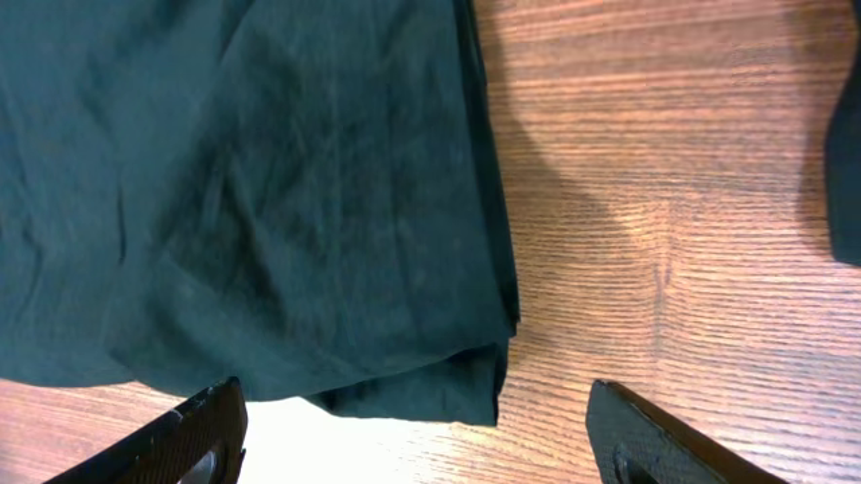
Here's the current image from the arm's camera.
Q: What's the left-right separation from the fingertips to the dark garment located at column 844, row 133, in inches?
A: right: 4.8
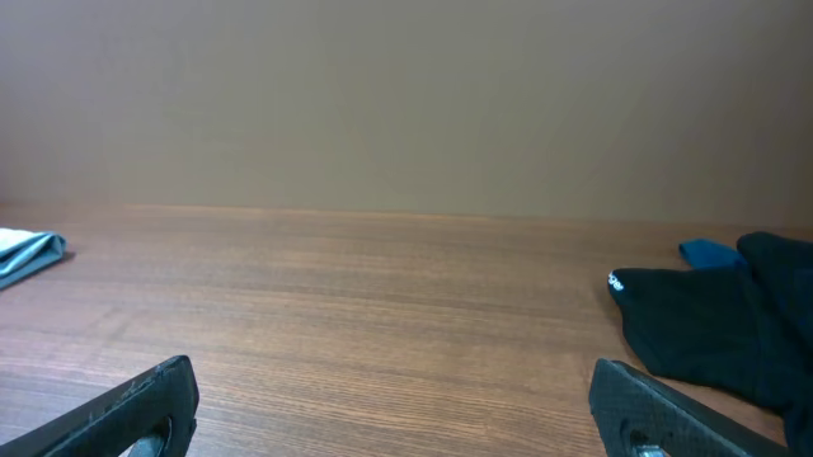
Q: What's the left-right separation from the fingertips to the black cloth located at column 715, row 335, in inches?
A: right: 10.2
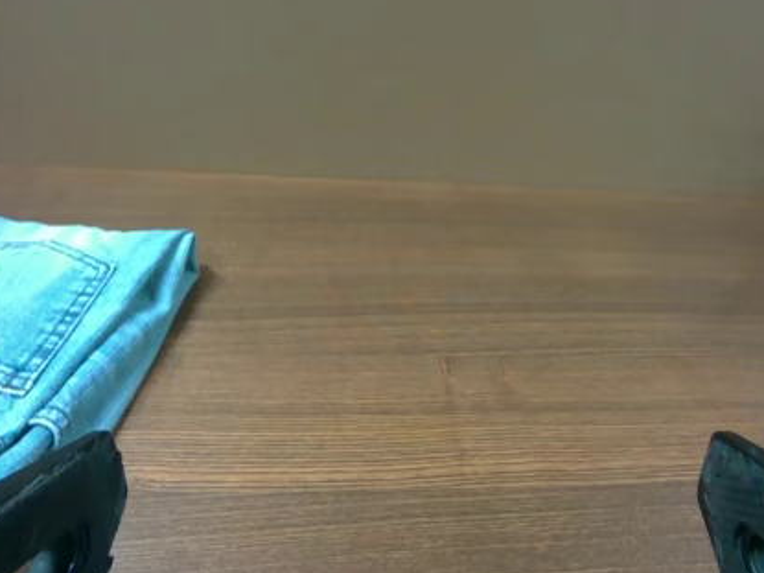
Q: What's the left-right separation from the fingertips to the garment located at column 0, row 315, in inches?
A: left: 9.1
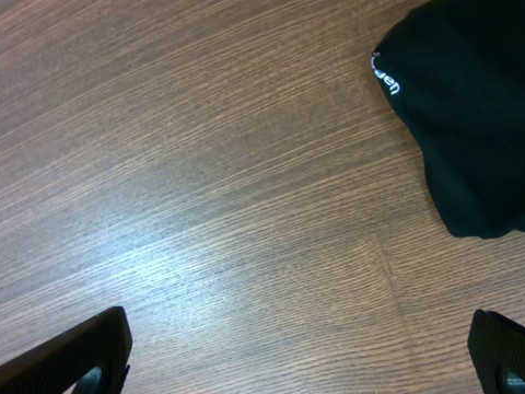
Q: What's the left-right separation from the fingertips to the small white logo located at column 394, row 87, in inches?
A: right: 2.0
